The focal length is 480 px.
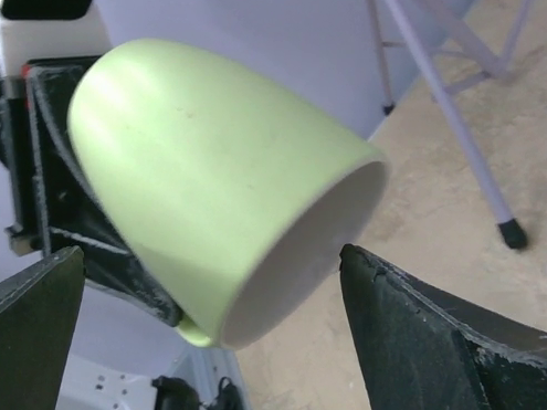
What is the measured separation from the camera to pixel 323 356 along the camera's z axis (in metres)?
0.59

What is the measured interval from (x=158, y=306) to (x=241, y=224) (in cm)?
8.8

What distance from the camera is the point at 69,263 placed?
0.410ft

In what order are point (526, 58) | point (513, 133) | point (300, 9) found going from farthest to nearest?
point (300, 9) → point (526, 58) → point (513, 133)

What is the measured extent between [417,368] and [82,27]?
207mm

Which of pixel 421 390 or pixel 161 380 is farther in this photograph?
pixel 161 380

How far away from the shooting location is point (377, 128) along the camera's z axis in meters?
0.81

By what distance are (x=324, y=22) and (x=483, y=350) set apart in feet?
2.36

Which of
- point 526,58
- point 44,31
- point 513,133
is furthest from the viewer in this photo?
point 526,58

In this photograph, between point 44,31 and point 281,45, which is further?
point 281,45

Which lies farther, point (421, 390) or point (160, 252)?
point (160, 252)

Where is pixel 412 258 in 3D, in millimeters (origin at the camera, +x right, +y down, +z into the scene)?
(154, 59, 562)

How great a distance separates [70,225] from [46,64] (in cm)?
7.5

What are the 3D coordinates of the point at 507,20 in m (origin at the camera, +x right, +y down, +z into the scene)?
(0.298, -0.237, 0.649)

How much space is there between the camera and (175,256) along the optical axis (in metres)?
0.15

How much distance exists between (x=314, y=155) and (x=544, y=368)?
8.6 cm

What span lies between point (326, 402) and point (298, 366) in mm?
74

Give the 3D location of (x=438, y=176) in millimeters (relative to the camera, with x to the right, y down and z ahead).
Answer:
(194, -35, 602)

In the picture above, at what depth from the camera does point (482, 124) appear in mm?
587

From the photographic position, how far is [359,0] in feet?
2.40

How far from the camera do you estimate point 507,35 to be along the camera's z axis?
0.63m

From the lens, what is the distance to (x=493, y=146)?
1.828 ft

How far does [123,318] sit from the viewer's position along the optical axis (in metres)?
0.83
